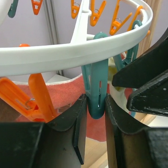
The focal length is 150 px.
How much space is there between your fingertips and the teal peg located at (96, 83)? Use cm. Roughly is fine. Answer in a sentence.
The separation between the fingertips and the teal peg located at (96, 83) measures 3 centimeters.
